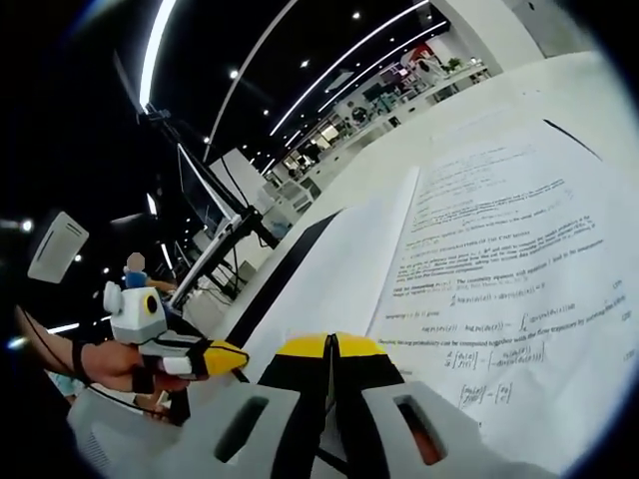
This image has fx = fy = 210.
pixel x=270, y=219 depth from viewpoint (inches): 160.5
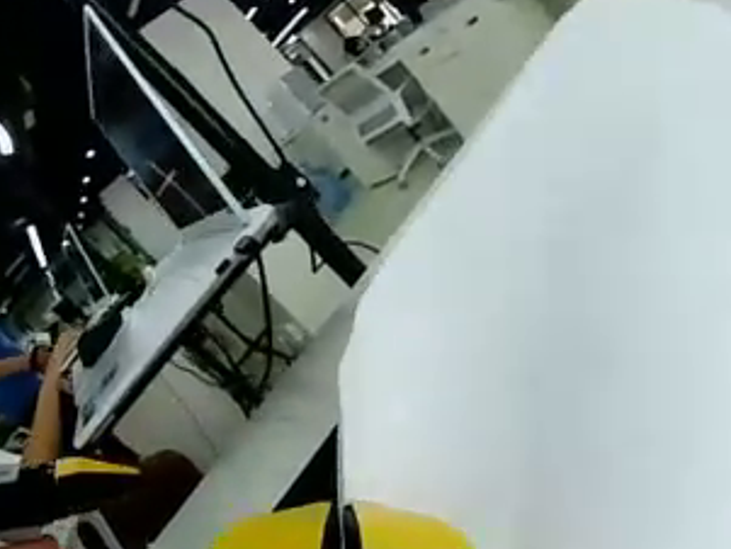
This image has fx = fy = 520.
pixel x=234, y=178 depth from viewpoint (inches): 22.5
